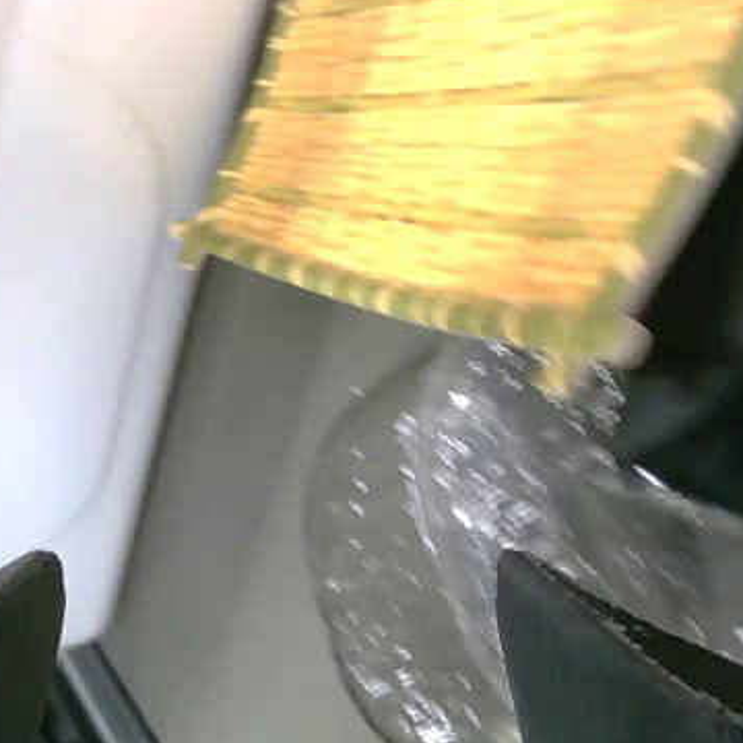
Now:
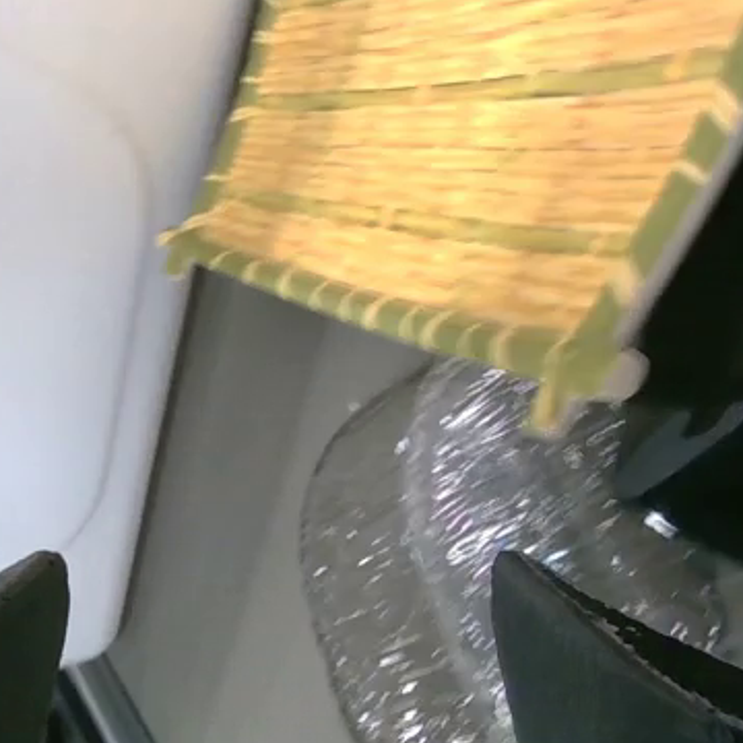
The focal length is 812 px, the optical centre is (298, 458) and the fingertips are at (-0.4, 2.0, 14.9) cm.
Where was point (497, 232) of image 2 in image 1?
[505, 222]
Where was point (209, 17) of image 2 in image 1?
[225, 23]
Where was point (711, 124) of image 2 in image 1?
[705, 126]
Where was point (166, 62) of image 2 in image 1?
[183, 65]
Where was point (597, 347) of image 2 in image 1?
[604, 321]
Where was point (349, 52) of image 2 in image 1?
[363, 59]
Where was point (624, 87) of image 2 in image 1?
[624, 94]
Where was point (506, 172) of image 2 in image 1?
[514, 168]
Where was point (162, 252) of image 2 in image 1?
[174, 245]
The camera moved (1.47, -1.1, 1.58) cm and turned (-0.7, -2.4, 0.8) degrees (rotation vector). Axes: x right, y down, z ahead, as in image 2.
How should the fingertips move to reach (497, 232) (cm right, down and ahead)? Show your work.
Match in image 1: (505, 222)
Lens distortion: small
Corrected for the turn = (505, 222) rotated by (0.7, 2.4, -0.8) degrees = (539, 205)
Parallax in x = 539 - 497 = 42 px
Pixels from centre = 539 - 298 = 241 px
Depth = (focal length * move right - pixels from centre * move ahead) / parallax = (812 * 1.47 - 241 * 1.58) / 42 = (1193.64 - 380.78) / 42 = 812.86 / 42 = 19.4 cm
Right of the camera = (x - centre x) * depth / focal length = (497 - 298) * 19.4 / 812 = 4.8 cm
Down from the camera = (y - centre y) * depth / focal length = (232 - 458) * 19.4 / 812 = -5.4 cm
Offset = (right, down, depth) - fingertips = (4.8, -5.4, 19.4) - (-0.4, 2.0, 14.9) = (5.2, -7.4, 4.5) cm
If I closed now, would that point be between the fingertips? no
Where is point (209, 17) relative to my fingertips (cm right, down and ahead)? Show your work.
Match in image 1: (225, 23)
Lens distortion: small
Corrected for the turn = (225, 23) rotated by (0.7, 2.4, -0.8) degrees = (253, 12)
Parallax in x = 253 - 209 = 44 px
Pixels from centre = 253 - 298 = -45 px
Depth = (focal length * move right - pixels from centre * move ahead) / parallax = (812 * 1.47 - (-45) * 1.58) / 44 = (1193.64 - (-71.1)) / 44 = 1264.74 / 44 = 28.7 cm
Right of the camera ≈ -3.2 cm
Down from the camera ≈ -15.8 cm
Offset = (right, down, depth) - fingertips = (-3.2, -15.8, 28.7) - (-0.4, 2.0, 14.9) = (-2.8, -17.8, 13.8) cm
If I closed now, would that point be between the fingertips? no
